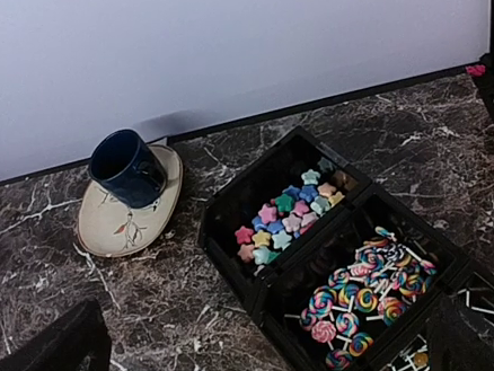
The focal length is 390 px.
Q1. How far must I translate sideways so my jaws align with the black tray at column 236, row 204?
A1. left by 1.5 inches

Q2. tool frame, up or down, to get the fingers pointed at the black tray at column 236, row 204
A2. down

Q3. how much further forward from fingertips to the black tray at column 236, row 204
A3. 11.8 inches

